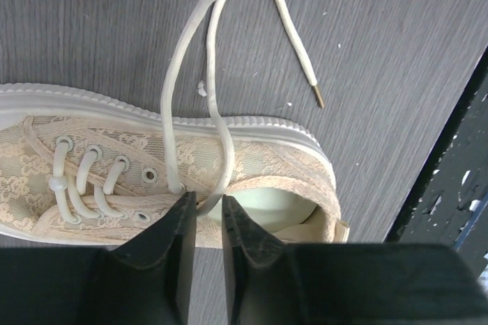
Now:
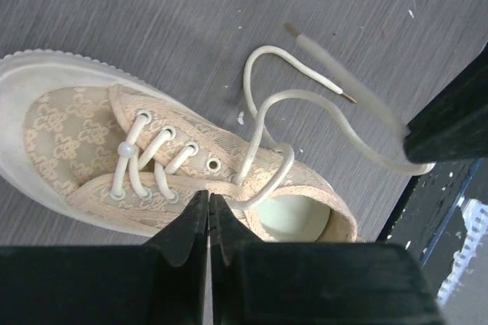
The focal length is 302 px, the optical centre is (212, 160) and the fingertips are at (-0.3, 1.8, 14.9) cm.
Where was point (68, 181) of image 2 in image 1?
[26, 218]
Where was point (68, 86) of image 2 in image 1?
out of view
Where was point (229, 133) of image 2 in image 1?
[161, 135]
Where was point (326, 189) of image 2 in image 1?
[294, 172]
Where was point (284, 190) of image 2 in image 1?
[237, 186]
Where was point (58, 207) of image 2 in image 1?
[31, 238]
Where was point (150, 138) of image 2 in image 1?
[78, 163]
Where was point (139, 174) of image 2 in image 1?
[82, 199]
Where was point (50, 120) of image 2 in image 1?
out of view
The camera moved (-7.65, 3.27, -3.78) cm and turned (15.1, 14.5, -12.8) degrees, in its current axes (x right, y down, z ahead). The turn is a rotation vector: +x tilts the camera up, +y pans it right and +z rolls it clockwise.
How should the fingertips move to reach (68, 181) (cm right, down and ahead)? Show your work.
In image 1: (26, 218)
Lens distortion: small
Without the rotation = (26, 218) rotated by (-15.1, -14.5, 12.8) degrees = (-148, 263)
Disparity in x = -148 - 68 = -216 px
Pixels from centre = -148 - 212 = -360 px
Depth = (focal length * move right - pixels from centre * move ahead) / disparity = (302 * (-7.65) - (-360) * (-3.78)) / (-216) = (-2310.3 - 1360.8) / (-216) = -3671.1 / (-216) = 17.0 cm
Right of the camera = (x - centre x) * depth / focal length = (68 - 212) * 17.0 / 302 = -8.1 cm
Down from the camera = (y - centre y) * depth / focal length = (181 - 160) * 17.0 / 302 = 1.2 cm
Offset = (right, down, depth) - fingertips = (-8.1, 1.2, 17.0) - (-0.3, 1.8, 14.9) = (-7.8, -0.6, 2.1) cm
Between the fingers? no
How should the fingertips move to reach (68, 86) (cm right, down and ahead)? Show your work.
In image 1: out of view, so can't triangulate
Depth by eye ≈ 15.8 cm
Right of the camera = (x - centre x) * depth / focal length = (68 - 212) * 15.8 / 302 = -7.5 cm
Down from the camera = (y - centre y) * depth / focal length = (86 - 160) * 15.8 / 302 = -3.9 cm
Offset = (right, down, depth) - fingertips = (-7.5, -3.9, 15.8) - (-0.3, 1.8, 14.9) = (-7.2, -5.7, 0.9) cm
Between the fingers? no
